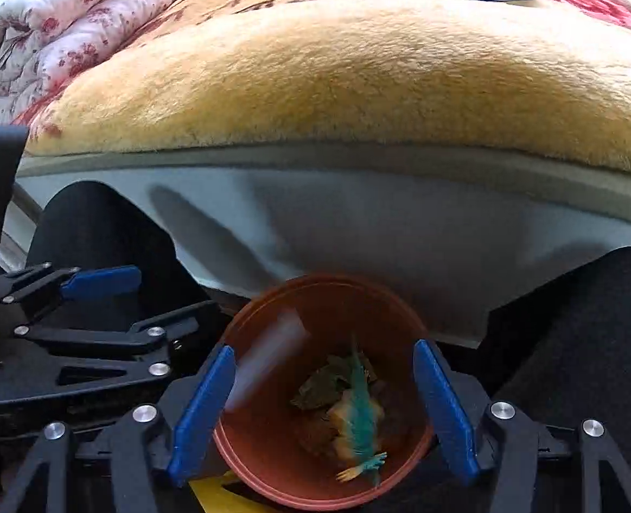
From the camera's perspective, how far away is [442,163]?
167mm

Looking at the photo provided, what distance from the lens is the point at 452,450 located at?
7.0 cm

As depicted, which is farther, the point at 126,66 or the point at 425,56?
the point at 126,66

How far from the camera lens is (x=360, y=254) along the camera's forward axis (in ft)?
1.02

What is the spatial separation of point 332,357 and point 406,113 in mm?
384

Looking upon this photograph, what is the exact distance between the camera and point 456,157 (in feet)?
0.52

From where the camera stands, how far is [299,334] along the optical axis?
16.49 inches

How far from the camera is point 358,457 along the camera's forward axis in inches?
15.56

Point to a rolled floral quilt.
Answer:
(66,12)

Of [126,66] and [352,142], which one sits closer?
[352,142]

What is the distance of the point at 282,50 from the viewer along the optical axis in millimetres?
159

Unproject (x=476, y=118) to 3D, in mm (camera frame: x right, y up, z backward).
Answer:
(73, 63, -131)

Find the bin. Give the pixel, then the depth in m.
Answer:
(299, 490), 0.284 m

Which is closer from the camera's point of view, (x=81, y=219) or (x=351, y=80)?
(x=351, y=80)

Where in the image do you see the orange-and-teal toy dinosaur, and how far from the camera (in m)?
(359, 417), 0.427 m

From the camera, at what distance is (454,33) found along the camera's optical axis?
12.4 centimetres

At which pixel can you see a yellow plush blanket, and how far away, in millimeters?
(375,67), 137 millimeters

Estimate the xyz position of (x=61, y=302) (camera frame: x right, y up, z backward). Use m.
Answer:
(-0.148, -0.025, -0.152)

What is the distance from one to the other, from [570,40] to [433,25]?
0.08m

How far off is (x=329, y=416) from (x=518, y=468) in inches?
16.72

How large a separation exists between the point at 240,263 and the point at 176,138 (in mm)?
249

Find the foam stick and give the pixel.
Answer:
(267,354)
